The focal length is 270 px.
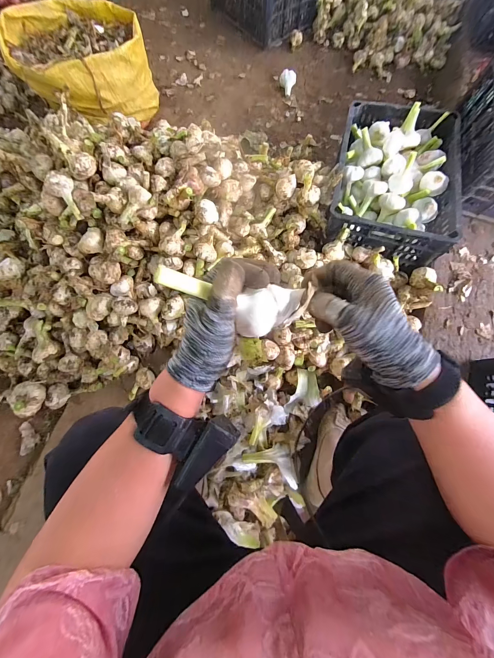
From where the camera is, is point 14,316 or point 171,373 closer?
point 171,373

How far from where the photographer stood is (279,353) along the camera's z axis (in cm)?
65.1

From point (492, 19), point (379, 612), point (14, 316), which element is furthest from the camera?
point (492, 19)

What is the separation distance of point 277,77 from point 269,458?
54.35 inches

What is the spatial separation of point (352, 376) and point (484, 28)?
1.537 metres

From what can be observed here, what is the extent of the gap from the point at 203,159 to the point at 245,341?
1.422 feet

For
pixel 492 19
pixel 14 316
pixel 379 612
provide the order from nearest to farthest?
pixel 379 612
pixel 14 316
pixel 492 19

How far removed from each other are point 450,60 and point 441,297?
3.619 ft

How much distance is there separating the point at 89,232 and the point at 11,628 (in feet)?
1.915

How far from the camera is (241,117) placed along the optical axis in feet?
3.133

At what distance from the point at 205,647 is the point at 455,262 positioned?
90.6cm

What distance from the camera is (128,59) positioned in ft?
2.472

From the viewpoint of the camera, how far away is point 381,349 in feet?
0.757

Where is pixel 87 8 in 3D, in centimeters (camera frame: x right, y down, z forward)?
(-52.0, -104.9, 77.8)

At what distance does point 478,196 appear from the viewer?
0.731m

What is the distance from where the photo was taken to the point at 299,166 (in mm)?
662

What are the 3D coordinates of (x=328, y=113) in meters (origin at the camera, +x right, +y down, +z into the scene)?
(0.316, -0.850, 0.987)

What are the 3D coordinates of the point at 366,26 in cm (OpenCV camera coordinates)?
(49.1, -125.3, 100.8)

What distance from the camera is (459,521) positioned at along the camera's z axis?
0.925 feet

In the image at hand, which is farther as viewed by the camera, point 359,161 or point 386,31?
point 386,31

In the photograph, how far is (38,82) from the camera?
2.312 feet

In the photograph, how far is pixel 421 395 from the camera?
0.783ft
